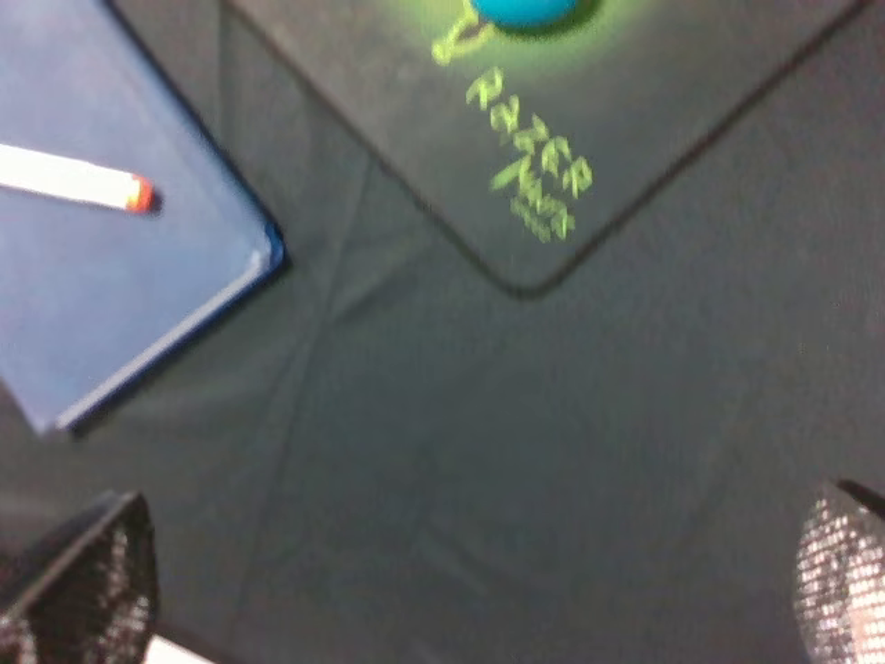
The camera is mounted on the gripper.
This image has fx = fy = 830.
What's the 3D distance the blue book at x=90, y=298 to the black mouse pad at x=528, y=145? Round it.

The 3D distance between the blue book at x=90, y=298 and the black mouse pad at x=528, y=145 comes to 0.24 m.

